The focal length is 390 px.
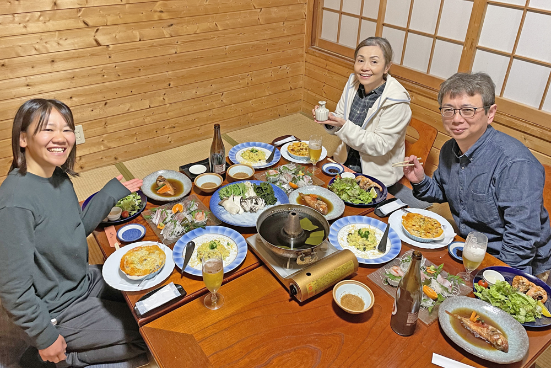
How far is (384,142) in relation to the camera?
260 centimetres

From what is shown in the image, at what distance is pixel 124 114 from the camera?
12.4 feet

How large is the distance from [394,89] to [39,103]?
205 cm

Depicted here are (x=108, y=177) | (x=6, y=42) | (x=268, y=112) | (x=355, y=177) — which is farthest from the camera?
(x=268, y=112)

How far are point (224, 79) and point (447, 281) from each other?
11.1ft

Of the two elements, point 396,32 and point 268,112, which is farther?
point 268,112

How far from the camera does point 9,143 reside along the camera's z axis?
3262 millimetres

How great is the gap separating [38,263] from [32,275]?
7cm

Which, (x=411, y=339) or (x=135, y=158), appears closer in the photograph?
(x=411, y=339)

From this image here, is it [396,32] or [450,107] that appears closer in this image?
[450,107]

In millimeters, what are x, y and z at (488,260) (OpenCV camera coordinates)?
(919, 328, 1686)

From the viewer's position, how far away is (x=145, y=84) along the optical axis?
377 cm

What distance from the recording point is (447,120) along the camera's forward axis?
187 centimetres

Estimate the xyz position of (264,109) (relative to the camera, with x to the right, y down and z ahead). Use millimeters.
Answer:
(-133, -920, 4832)

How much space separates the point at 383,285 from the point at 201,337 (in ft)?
2.38

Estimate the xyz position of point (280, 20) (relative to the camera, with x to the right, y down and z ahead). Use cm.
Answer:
(5, -186, 443)

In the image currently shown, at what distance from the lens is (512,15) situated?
2955 millimetres

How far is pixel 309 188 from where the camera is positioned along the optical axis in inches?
83.4

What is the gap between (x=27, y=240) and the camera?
58.6 inches

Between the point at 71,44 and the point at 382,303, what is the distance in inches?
125

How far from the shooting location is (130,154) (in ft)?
13.1

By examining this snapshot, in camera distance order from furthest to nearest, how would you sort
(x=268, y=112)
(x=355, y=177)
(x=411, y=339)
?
1. (x=268, y=112)
2. (x=355, y=177)
3. (x=411, y=339)

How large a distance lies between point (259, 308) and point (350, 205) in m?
0.82
